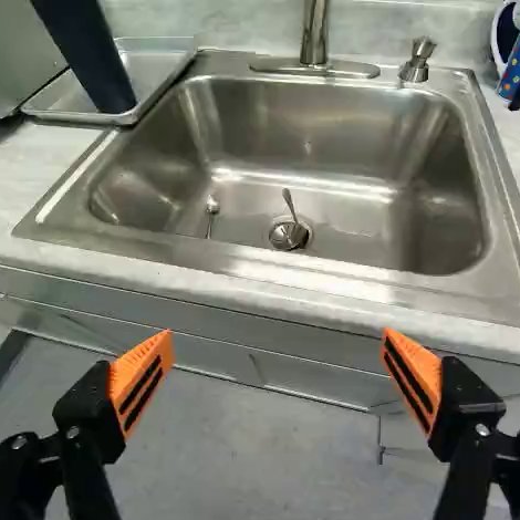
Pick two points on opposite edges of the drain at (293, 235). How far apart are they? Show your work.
Physical size: about 9.5 cm
Endpoints: (269, 235), (311, 235)
Size in the image = 311 - 269 = 42 px
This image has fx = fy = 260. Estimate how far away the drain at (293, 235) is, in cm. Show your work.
Distance from the camera = focal length * physical size / size in the image = 260 * 9.5 / 42 = 58.8 cm
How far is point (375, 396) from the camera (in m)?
0.703
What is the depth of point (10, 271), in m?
0.340
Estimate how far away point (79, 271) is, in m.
0.309
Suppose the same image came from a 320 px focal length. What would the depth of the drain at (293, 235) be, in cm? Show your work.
Distance from the camera = focal length * physical size / size in the image = 320 * 9.5 / 42 = 72.4 cm
